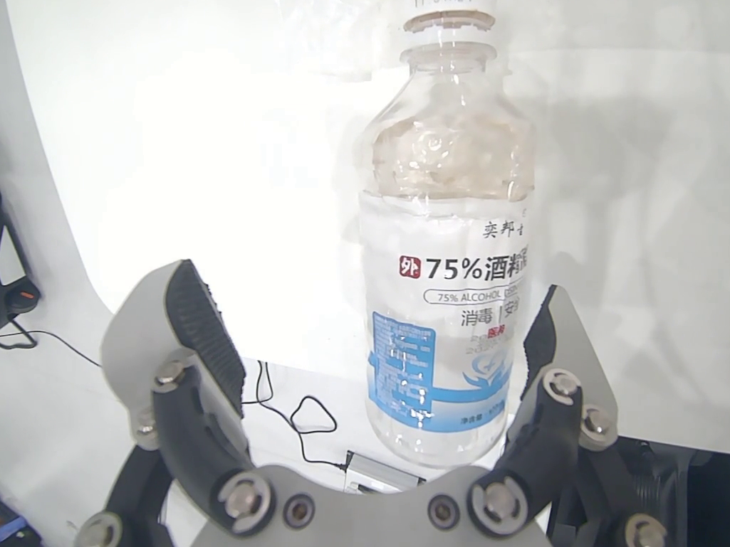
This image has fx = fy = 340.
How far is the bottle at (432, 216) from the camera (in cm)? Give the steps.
Actual size ~ 5.1 cm
Edge pixels: (360, 213), (526, 222)
Size in pixels = sqrt((526 - 360)**2 + (222 - 213)**2) = 166 px
Distance from the camera = focal length * actual size / size in pixels = 340 * 5.1 / 166 = 10.4 cm
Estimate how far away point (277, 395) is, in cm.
117.0
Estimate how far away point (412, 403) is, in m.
0.118
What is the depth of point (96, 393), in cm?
160.0
